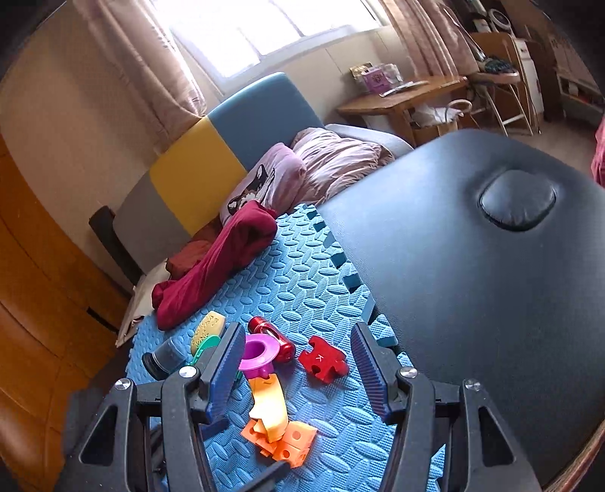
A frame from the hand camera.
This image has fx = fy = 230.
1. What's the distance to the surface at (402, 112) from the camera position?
Its depth is about 0.629 metres.
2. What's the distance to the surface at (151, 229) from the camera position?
Its depth is about 0.935 metres.
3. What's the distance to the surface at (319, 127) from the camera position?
Its depth is about 0.837 metres.
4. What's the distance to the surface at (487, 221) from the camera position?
Its depth is about 0.224 metres.
